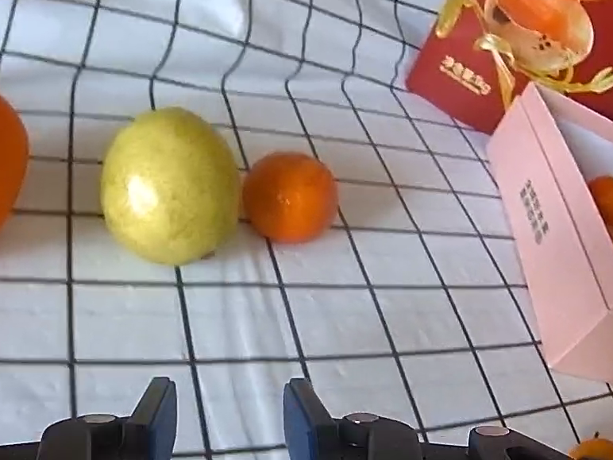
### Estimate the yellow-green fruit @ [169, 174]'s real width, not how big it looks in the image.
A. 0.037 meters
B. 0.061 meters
B

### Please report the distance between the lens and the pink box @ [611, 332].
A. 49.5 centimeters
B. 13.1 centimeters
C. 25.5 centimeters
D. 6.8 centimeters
C

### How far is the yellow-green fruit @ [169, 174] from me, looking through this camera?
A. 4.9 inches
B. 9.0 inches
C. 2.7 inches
B

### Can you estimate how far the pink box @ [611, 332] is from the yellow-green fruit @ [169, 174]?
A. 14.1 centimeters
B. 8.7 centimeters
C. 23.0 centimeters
C

